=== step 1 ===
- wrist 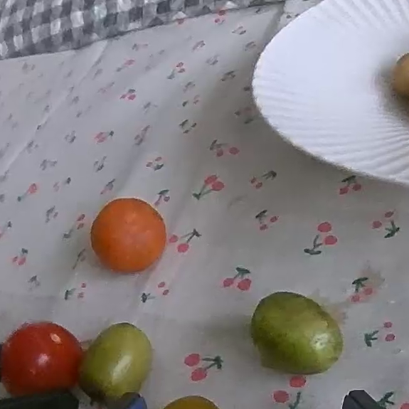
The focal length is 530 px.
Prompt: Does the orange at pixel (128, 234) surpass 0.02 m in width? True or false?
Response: true

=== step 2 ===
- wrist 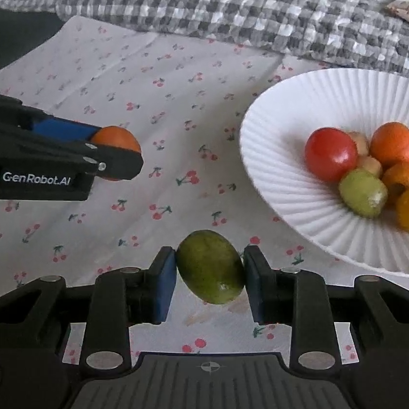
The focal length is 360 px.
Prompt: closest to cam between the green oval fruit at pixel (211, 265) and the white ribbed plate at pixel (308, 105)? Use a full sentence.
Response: Of the two, the green oval fruit at pixel (211, 265) and the white ribbed plate at pixel (308, 105), the one nearest the camera is the green oval fruit.

